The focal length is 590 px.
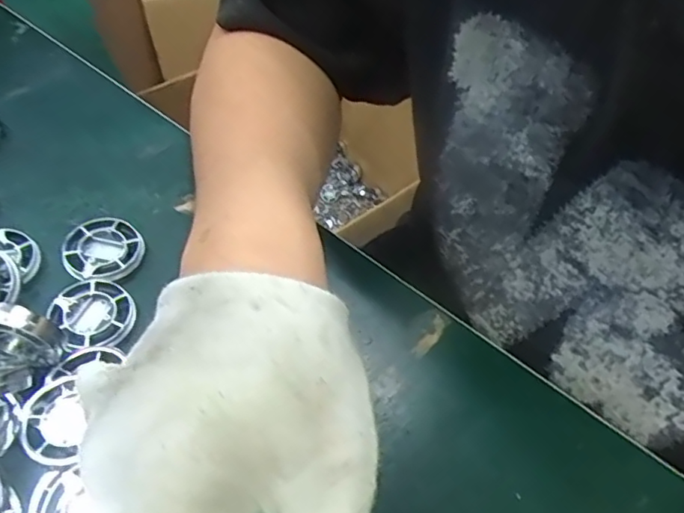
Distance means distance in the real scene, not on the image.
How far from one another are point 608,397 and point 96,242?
29.6cm

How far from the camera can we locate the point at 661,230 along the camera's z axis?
28.3 centimetres

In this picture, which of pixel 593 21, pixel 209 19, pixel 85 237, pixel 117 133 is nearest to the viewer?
pixel 593 21

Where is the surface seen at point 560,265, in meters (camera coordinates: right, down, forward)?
(0.122, 0.005, 0.330)

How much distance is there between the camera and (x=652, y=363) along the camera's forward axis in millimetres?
321

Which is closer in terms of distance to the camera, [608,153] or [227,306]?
[227,306]

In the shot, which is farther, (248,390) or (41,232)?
(41,232)

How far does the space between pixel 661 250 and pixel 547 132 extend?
8.0 cm

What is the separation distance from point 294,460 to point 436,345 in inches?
6.05

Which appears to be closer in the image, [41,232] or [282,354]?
[282,354]

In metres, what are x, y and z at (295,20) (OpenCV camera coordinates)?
(-0.025, -0.131, 0.328)

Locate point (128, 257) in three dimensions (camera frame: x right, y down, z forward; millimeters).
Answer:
(-111, 1, 307)

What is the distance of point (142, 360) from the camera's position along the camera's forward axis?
0.175m

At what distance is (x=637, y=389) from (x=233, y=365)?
260mm

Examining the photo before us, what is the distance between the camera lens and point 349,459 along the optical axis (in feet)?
0.547

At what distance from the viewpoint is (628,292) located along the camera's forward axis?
12.36 inches

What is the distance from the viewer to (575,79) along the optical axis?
10.32 inches

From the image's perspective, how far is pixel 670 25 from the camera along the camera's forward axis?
0.205 meters

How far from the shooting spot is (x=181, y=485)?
0.142 meters

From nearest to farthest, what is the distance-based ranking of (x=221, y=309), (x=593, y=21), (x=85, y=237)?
(x=221, y=309), (x=593, y=21), (x=85, y=237)

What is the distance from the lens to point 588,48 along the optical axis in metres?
0.246

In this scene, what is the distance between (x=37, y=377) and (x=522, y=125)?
0.256 metres

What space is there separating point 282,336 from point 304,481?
0.041 metres
